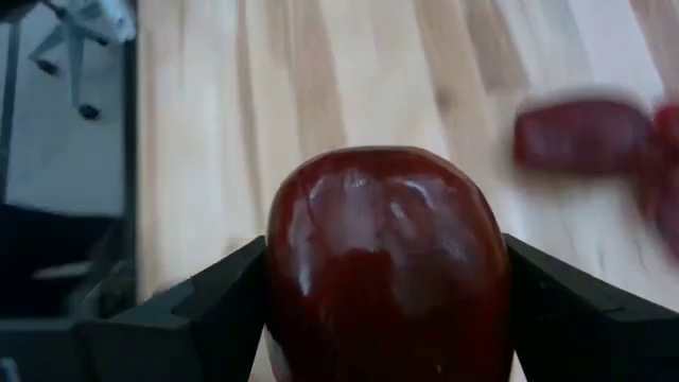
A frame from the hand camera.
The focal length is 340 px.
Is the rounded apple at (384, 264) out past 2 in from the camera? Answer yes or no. Yes.
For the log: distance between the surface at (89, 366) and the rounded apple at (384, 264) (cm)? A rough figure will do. About 5 cm apart.
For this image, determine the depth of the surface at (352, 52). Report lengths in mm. The depth is 343 mm.
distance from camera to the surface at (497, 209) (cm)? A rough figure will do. About 28 cm from the camera.
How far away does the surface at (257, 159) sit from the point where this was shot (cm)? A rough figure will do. That's 34 cm.
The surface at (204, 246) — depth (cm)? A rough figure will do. About 34 cm from the camera.
